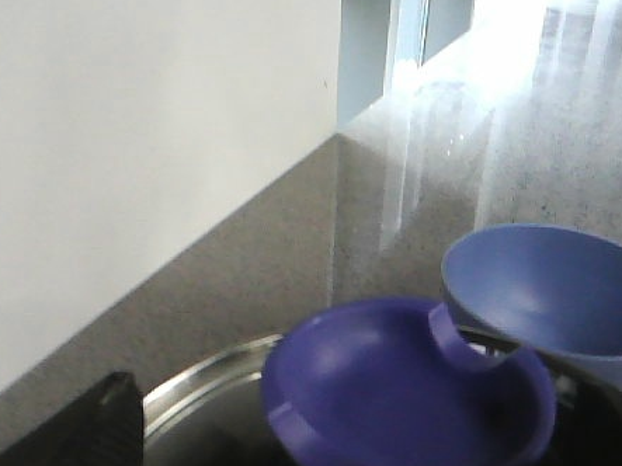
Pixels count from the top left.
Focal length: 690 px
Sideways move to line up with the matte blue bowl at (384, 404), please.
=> 0.6 centimetres to the right
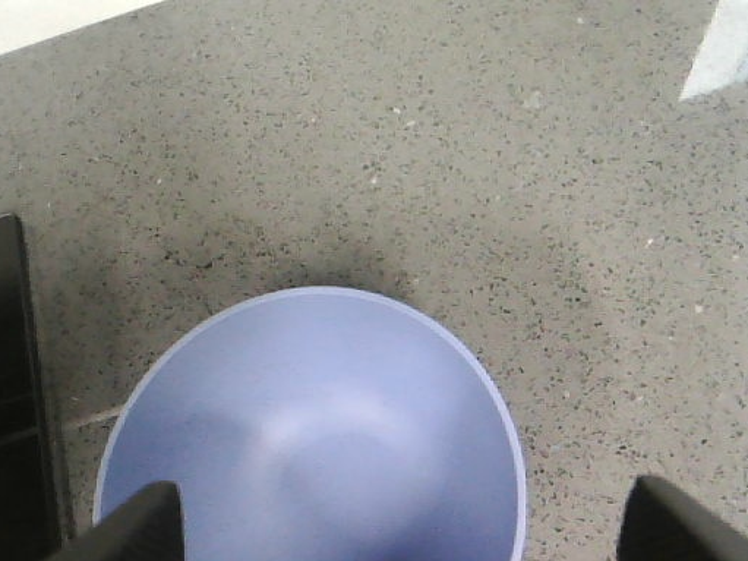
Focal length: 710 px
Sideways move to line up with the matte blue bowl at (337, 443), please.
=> 3.1 centimetres to the left
